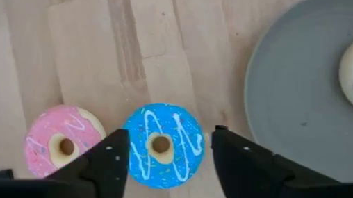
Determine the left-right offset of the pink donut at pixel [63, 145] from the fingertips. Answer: 10 cm to the left.
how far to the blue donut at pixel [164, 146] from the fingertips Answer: 11 cm.
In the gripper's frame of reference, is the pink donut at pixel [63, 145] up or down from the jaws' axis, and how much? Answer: 7 cm down.
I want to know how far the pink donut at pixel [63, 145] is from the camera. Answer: 22 cm.
